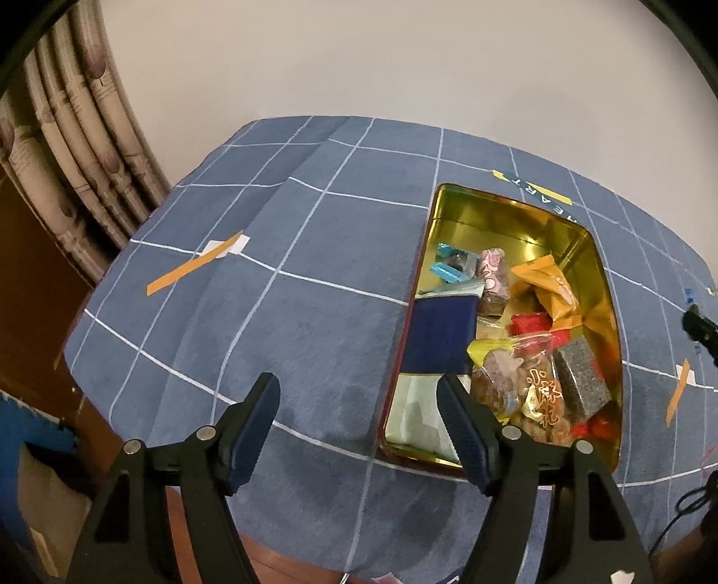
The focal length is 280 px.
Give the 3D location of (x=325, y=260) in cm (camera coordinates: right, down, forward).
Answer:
(-3.0, -4.1, 25.3)

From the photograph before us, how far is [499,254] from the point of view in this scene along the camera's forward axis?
0.686ft

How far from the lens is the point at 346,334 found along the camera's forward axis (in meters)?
0.214

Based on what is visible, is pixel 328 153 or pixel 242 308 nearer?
pixel 242 308

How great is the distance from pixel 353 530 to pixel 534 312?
22.8 centimetres

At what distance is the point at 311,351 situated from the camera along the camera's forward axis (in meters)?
0.207

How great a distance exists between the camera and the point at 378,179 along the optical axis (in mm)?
318

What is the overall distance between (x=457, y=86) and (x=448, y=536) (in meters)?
0.558

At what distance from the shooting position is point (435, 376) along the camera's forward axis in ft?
0.529

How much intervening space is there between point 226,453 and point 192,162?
0.861m

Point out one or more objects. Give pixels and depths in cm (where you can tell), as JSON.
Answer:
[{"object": "tablecloth", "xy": [313, 314], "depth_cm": 22.4}, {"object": "cloth", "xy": [278, 341], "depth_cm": 21.0}, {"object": "tin", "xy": [613, 323]}]

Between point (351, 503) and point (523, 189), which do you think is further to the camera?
point (523, 189)

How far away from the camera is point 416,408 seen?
156mm

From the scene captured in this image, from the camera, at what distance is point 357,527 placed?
0.139 meters

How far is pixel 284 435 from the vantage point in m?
0.172

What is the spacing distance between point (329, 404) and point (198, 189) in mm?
367

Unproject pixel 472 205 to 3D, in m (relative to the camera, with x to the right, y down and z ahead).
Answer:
(0.114, -0.098, 0.245)

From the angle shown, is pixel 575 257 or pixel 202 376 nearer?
pixel 202 376
